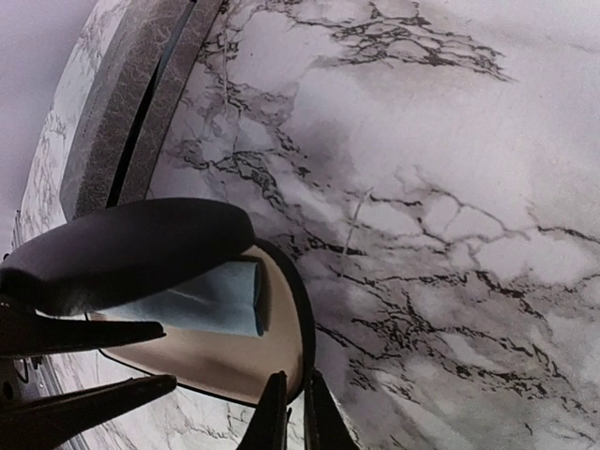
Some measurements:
1. I'm aiming for the blue cloth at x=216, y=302: left or right from here?
left
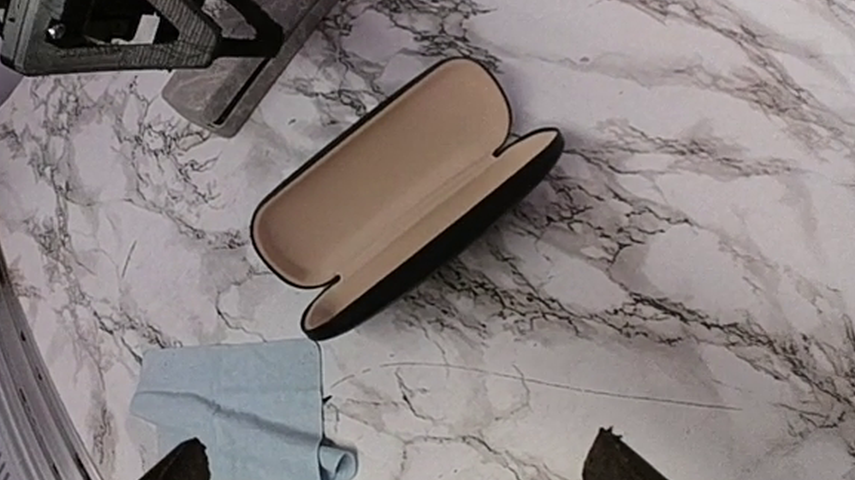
2. I'm aiming for the light blue cloth at x=248, y=399: left or right from here?
left
